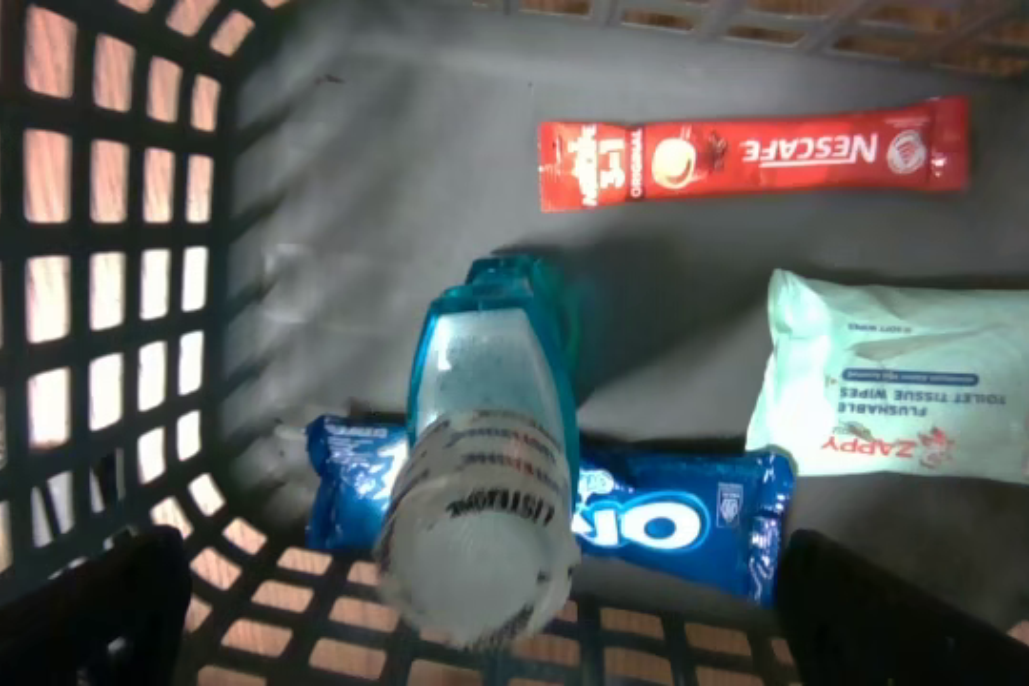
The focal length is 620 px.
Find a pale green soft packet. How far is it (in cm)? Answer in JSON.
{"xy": [923, 378], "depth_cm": 23.2}
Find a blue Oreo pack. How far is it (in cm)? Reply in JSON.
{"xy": [677, 513], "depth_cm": 24.5}
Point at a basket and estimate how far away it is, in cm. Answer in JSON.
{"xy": [187, 193], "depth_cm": 23.6}
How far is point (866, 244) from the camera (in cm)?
24.1
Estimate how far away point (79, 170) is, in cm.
18.5
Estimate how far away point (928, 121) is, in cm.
22.6
